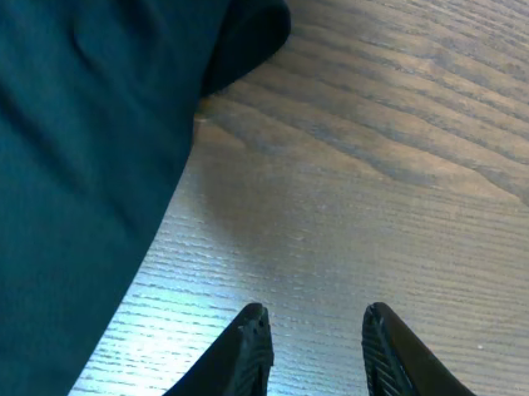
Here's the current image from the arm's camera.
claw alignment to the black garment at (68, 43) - 3.9 inches left / 2.0 inches up
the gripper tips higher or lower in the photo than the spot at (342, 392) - higher
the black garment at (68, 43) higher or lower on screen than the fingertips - higher
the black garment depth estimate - 6.4 inches
